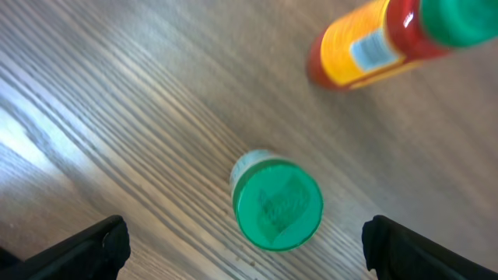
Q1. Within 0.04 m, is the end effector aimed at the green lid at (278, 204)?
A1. no

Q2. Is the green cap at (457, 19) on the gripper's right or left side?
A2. right

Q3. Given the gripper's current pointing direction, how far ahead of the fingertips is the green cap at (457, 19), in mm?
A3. about 51 mm

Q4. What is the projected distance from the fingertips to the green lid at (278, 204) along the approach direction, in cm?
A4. about 7.3 cm

